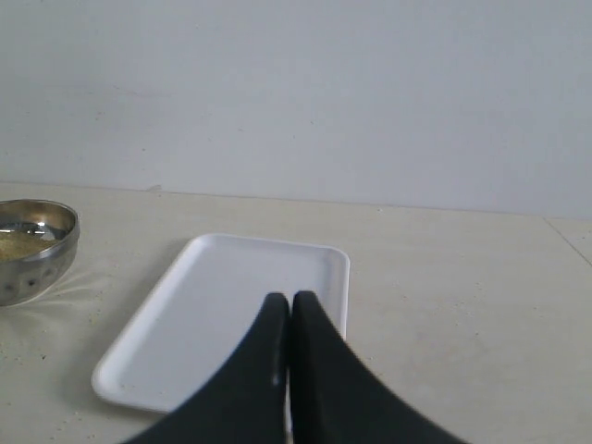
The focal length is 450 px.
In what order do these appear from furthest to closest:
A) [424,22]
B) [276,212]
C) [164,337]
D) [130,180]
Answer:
[130,180]
[276,212]
[424,22]
[164,337]

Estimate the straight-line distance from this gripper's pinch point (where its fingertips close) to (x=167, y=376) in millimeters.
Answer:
299

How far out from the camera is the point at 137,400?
0.35m

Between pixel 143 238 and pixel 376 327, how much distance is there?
0.31m

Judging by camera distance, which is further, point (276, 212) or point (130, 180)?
point (130, 180)

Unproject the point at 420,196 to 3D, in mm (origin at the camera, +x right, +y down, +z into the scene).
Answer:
(193, -9, 696)

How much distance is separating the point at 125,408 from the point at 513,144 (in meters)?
0.58

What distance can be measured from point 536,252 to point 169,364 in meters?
0.48

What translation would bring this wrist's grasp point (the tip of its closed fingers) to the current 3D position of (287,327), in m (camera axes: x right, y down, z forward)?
(-0.001, -0.006, -0.024)

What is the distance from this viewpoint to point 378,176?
0.68m

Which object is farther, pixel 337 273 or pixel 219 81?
pixel 219 81

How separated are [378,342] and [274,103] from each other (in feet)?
1.18

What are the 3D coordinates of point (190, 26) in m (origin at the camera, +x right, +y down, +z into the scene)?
(-0.135, -0.229, 0.597)

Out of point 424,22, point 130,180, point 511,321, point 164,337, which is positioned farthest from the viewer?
point 130,180

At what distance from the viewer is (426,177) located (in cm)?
67.9

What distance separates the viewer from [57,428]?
33.2 cm

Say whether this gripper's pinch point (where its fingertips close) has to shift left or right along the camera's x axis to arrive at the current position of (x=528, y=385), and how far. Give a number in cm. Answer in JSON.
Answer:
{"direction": "right", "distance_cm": 20.0}

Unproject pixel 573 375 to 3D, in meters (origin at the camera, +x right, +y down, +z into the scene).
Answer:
(0.245, 0.152, 0.404)

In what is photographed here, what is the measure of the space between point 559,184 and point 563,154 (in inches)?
1.83

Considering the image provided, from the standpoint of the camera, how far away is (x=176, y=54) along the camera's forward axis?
615 millimetres

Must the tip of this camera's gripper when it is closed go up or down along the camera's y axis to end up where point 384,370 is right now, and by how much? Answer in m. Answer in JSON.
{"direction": "down", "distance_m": 0.114}

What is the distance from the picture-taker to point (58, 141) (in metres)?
0.69

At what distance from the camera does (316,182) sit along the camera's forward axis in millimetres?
694

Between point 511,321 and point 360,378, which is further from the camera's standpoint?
point 511,321

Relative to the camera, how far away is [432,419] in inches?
13.99

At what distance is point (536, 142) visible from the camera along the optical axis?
0.64 metres
